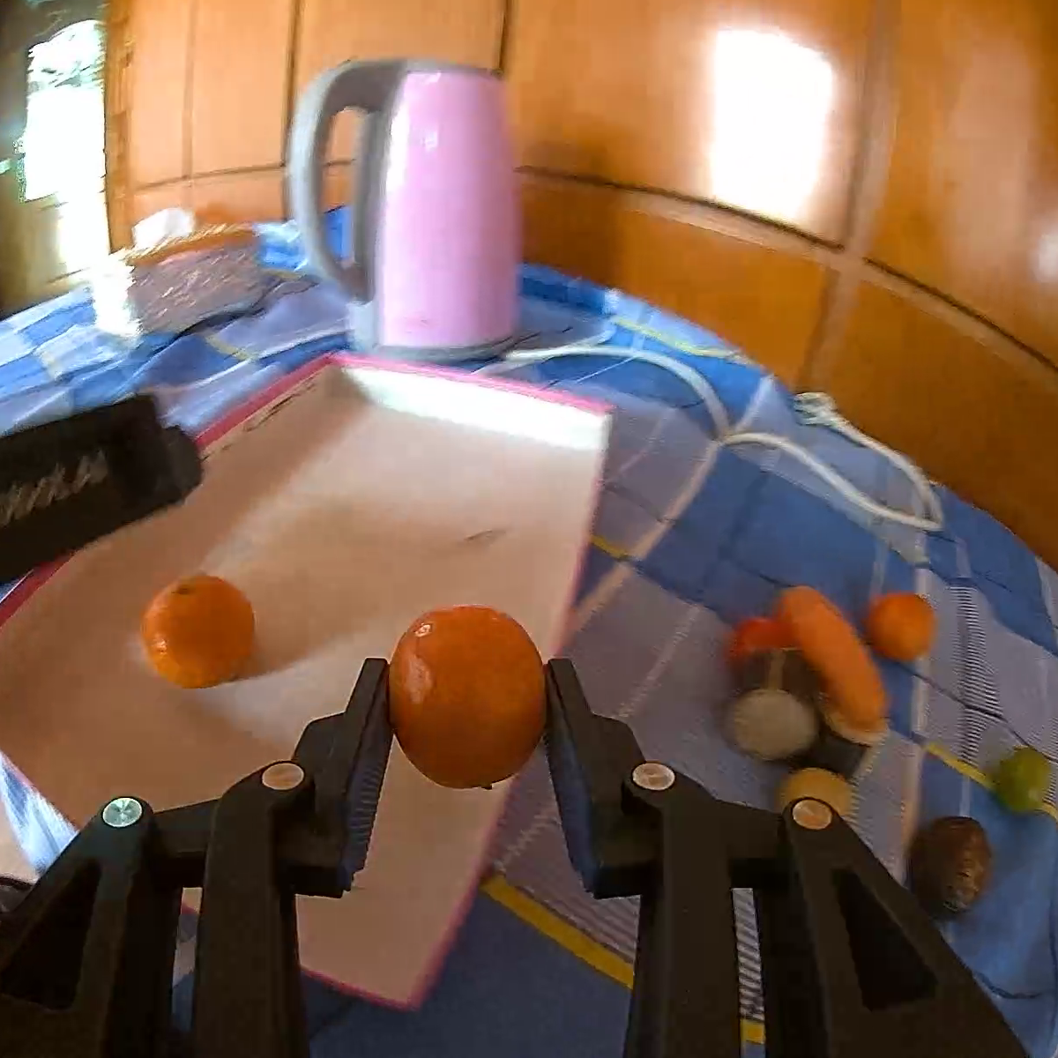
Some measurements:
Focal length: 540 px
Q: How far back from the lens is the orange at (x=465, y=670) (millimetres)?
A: 102 millimetres or so.
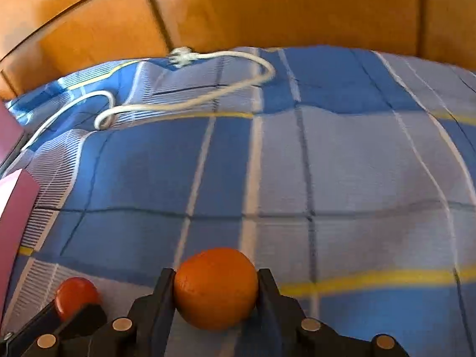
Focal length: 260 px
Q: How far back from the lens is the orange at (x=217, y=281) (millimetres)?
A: 97 millimetres or so.
